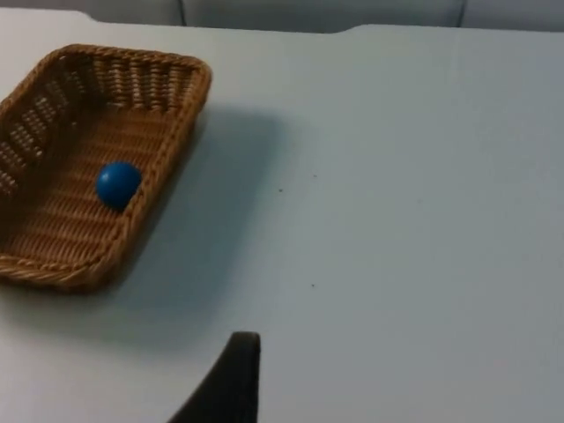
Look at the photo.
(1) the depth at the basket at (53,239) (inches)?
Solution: Roughly 18.6 inches.
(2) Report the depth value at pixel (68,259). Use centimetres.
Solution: Roughly 45.5 centimetres.
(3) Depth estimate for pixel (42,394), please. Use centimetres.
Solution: Roughly 38.7 centimetres.
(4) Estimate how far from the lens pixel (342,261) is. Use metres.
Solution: Roughly 0.452 metres.
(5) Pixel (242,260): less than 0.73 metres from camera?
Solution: Yes.
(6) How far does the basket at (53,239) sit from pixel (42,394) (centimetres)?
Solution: Roughly 14.1 centimetres.
